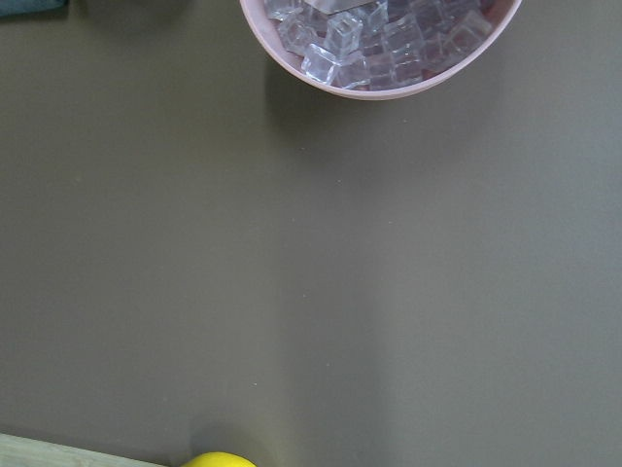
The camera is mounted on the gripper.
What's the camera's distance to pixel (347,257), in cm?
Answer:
About 39.9 cm
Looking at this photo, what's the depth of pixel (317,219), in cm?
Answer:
About 40.3 cm
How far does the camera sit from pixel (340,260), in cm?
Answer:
About 40.0 cm
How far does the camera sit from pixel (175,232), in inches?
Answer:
About 16.9 in
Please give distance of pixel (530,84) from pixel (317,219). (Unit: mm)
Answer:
About 209 mm
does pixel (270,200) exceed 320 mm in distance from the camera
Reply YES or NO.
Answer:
YES
